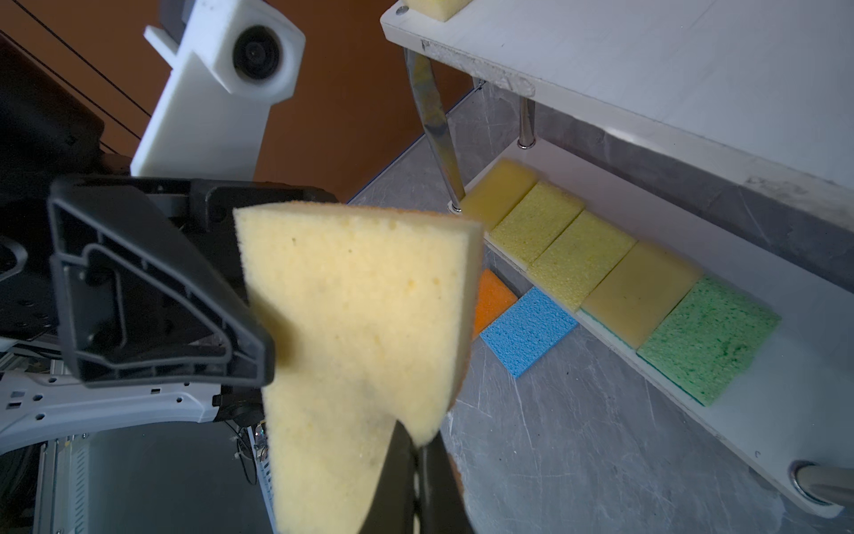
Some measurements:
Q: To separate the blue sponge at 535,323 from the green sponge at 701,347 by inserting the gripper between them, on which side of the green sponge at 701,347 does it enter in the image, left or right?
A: left
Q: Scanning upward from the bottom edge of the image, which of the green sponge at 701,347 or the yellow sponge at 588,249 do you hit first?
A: the green sponge
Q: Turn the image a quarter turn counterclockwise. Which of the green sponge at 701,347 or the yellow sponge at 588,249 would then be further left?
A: the yellow sponge
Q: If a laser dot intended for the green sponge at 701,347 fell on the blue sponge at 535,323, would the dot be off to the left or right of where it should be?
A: left
